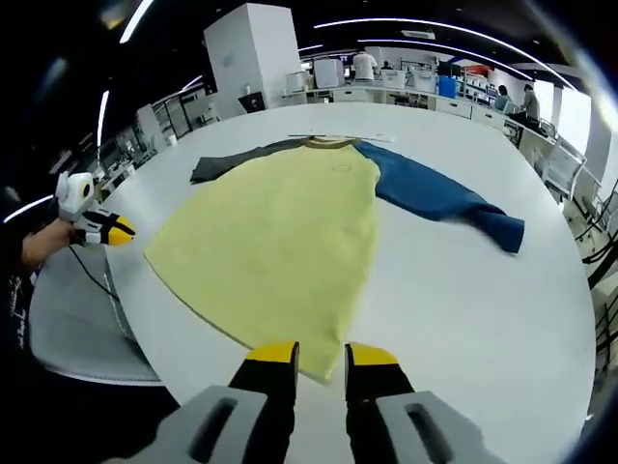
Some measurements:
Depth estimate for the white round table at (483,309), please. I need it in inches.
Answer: Roughly 5.4 inches.
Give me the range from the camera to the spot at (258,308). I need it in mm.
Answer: Somewhere near 173 millimetres.
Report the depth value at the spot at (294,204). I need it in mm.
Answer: Depth: 265 millimetres.
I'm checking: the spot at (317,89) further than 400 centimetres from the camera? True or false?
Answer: False.
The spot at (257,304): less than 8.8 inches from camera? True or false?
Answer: True.
